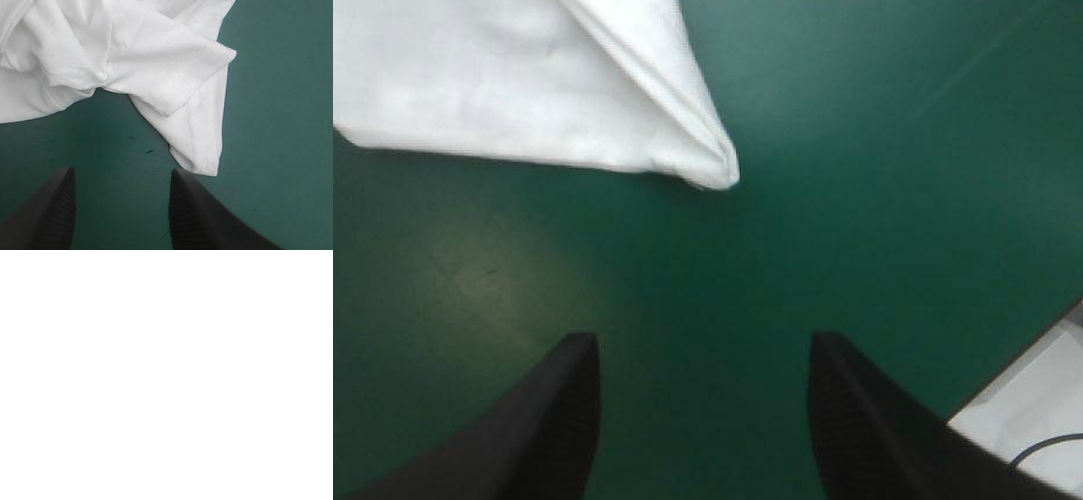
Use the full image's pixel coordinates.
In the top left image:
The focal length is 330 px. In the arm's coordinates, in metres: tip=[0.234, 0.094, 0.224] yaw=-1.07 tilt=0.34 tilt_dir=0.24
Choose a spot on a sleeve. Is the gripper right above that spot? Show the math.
Sleeve: pixel (195, 113)
Spot straight below the gripper: (103, 139)
Offset right in the picture ≈ 0.072 m
Offset up in the picture ≈ 0.022 m
Picture right, in the arm's axes = (cos(yaw), sin(yaw)) = (cos(-1.07), sin(-1.07)) = (0.480, -0.877)
Picture up, in the arm's axes = (-sin(yaw), cos(yaw)) = (0.877, 0.480)
Move = offset right · picture right + offset up · picture up = 0.072 · (0.480, -0.877) + 0.022 · (0.877, 0.480) = (0.054, -0.053) m
Goal = tip + move = (0.234, 0.094) + (0.054, -0.053) = (0.288, 0.041) m
Distance to move = √(0.054² + (-0.053)²) = 0.076 m
Lined up (within 0.02 m)? 0.076 ≥ 0.02, so no
